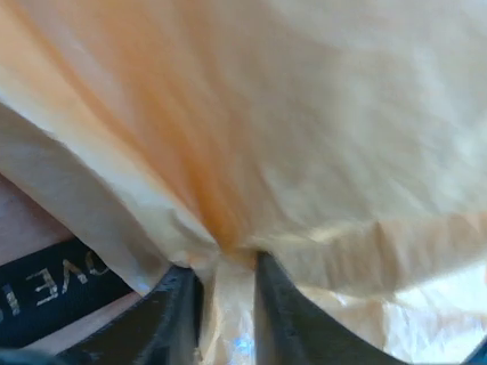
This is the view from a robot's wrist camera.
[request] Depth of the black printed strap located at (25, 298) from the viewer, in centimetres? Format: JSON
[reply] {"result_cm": 13.4}
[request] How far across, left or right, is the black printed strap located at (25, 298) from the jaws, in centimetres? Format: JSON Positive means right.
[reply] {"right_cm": -5.5}
